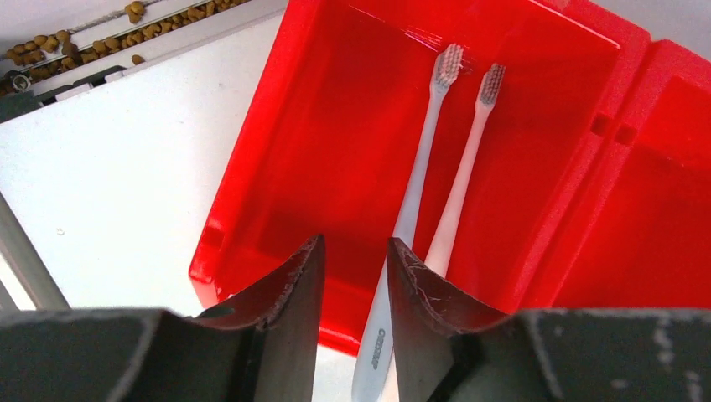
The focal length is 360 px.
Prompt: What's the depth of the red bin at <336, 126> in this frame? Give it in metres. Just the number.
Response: 0.198

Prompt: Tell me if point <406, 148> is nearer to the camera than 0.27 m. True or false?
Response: true

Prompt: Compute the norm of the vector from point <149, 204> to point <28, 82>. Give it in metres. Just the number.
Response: 0.122

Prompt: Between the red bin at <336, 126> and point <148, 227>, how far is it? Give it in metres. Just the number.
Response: 0.120

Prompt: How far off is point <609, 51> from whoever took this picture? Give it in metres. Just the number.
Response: 0.132

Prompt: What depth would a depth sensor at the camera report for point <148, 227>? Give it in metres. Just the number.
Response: 0.201

